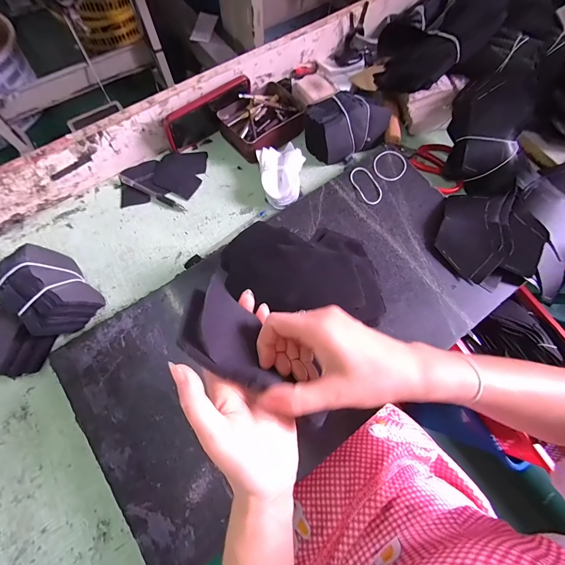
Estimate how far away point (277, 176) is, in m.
0.454
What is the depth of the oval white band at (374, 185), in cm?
45.7
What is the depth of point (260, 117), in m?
0.474
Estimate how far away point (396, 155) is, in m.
0.468
